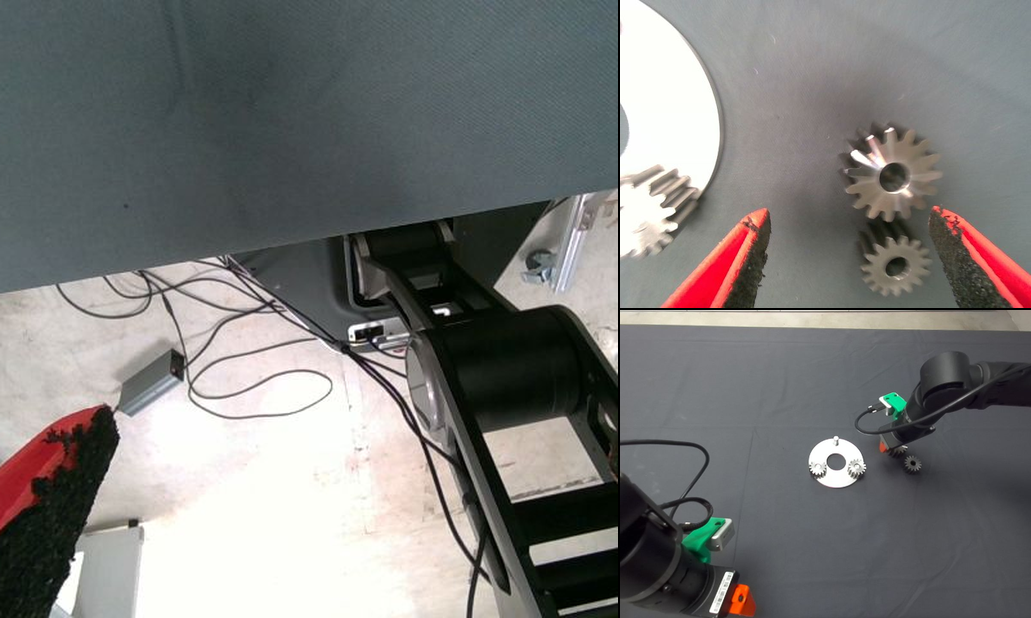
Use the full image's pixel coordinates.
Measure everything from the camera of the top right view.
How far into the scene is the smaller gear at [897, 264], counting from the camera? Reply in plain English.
The smaller gear at [897, 264] sits about 6.2 inches away.

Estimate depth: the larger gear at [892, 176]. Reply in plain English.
It's 5.6 inches away.

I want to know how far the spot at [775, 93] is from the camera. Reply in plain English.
Estimated at 5.6 inches.

